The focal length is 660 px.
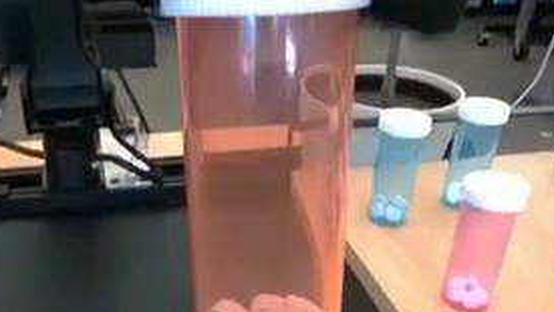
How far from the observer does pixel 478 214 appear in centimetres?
28.8

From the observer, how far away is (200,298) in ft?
0.323

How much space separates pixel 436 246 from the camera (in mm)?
358

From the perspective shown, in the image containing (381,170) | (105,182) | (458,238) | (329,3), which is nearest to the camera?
(329,3)

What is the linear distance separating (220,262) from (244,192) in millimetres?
12

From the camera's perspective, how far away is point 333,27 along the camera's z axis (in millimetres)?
85

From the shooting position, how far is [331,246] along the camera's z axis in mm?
95

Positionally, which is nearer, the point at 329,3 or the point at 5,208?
the point at 329,3

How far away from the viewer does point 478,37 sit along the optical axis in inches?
172.70

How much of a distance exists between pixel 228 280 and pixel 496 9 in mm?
4726

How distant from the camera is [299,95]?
0.280 ft

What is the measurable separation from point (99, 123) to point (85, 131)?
1.6cm

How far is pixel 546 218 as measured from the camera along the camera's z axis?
0.395 m

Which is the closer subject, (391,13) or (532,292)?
(391,13)

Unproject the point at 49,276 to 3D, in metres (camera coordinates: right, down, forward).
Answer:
(-0.200, 0.105, 0.542)

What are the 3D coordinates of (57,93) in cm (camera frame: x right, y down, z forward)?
(-20.7, -5.8, 60.0)

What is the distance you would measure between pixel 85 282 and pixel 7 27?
506mm

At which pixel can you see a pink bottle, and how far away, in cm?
[266,174], 8.8 cm
